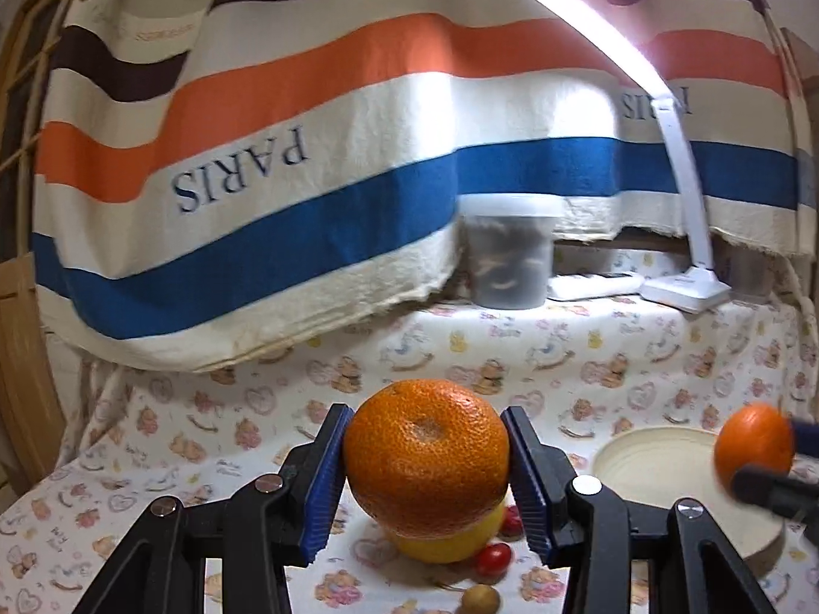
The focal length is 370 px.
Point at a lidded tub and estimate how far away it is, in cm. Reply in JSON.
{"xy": [510, 259], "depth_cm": 33.0}
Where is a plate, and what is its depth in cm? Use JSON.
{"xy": [648, 458], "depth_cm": 29.7}
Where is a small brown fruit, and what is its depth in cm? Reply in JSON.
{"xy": [480, 602], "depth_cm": 16.4}
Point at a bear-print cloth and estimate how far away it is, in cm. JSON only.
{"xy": [169, 475], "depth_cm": 30.1}
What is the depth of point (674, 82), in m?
0.286
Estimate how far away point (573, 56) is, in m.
0.294
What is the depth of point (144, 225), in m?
0.242
